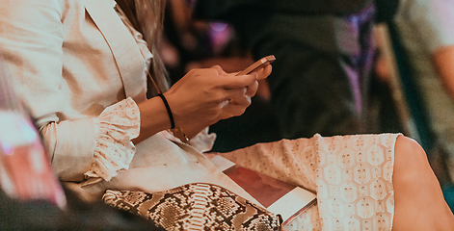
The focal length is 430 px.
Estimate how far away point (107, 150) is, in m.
0.64
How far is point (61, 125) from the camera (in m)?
0.61
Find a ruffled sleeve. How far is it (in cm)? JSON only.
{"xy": [115, 140], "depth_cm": 64.7}
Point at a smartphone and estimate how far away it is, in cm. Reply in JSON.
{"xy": [257, 64], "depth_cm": 70.0}
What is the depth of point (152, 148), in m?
0.76
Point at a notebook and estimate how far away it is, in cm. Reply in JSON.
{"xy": [268, 190], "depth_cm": 75.4}
